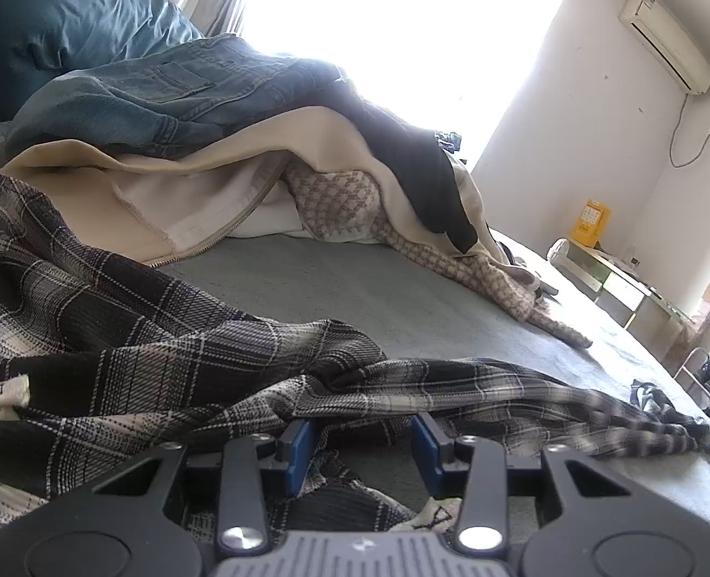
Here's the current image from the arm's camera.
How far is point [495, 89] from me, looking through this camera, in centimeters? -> Depth: 216.2 centimeters.
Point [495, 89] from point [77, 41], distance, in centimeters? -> About 235.6 centimeters.
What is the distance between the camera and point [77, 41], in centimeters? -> The depth is 36.0 centimeters.
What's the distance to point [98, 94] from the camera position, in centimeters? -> 25.5 centimeters or so.
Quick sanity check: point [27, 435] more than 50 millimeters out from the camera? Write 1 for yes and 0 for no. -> 1
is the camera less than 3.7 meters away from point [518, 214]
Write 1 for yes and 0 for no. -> 1
